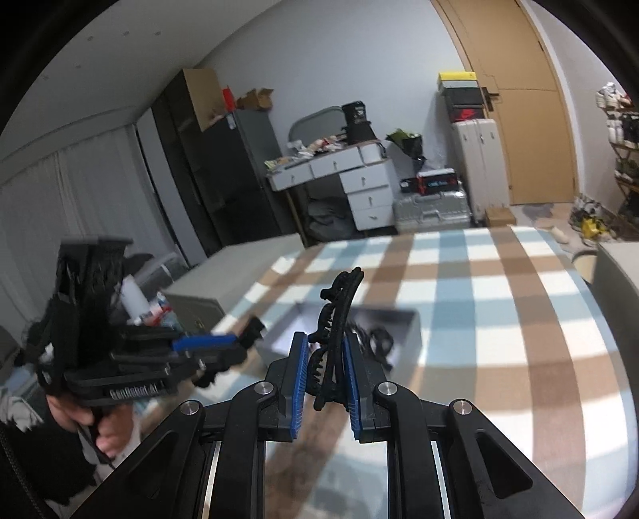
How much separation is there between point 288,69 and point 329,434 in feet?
8.598

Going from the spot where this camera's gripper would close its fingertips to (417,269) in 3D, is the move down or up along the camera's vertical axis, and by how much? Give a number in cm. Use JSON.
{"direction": "up", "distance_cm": 4.9}

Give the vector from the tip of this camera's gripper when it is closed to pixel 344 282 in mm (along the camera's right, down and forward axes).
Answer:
(10, -33, 23)

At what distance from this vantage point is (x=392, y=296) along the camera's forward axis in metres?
0.403

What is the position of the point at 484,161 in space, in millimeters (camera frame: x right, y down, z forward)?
(985, -713, 1179)

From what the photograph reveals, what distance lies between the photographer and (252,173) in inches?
75.05

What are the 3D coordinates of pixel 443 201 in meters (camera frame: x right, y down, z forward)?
(0.676, -0.433, 1.263)

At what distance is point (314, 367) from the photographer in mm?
113

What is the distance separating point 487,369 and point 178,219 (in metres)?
3.395

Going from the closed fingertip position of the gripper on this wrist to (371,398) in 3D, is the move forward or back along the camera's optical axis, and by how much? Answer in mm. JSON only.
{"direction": "back", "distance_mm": 54}

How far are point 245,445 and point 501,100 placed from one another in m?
2.328

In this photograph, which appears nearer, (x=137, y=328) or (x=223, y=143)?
(x=137, y=328)

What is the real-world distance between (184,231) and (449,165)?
3094 mm

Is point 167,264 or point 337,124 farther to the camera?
point 337,124

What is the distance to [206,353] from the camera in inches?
6.23

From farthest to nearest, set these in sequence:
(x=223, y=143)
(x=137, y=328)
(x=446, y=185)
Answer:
(x=223, y=143)
(x=446, y=185)
(x=137, y=328)

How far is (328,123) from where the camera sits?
183.7 centimetres

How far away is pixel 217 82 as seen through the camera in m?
1.962

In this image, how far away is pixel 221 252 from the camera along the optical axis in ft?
3.096

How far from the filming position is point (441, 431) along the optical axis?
2.46 inches

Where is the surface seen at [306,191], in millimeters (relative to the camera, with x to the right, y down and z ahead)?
(-190, -819, 2284)

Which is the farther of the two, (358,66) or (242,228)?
(242,228)

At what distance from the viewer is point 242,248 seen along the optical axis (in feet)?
2.815

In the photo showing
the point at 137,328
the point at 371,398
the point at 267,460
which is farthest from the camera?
the point at 267,460

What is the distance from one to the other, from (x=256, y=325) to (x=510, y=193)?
226.8 cm

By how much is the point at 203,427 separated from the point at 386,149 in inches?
83.15

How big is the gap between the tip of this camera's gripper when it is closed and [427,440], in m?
0.082
